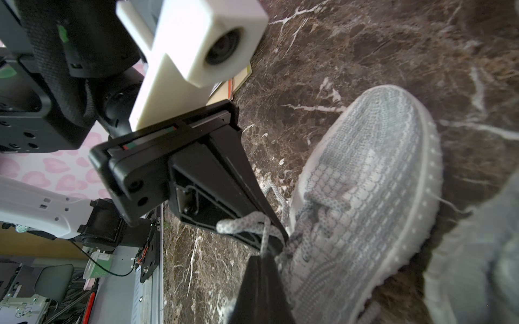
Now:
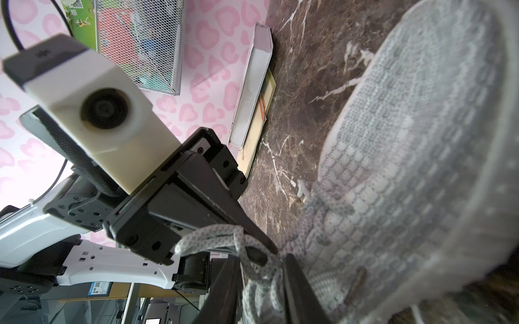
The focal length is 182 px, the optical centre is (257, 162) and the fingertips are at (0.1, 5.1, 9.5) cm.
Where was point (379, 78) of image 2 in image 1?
[352, 123]
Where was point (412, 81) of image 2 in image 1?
[372, 129]
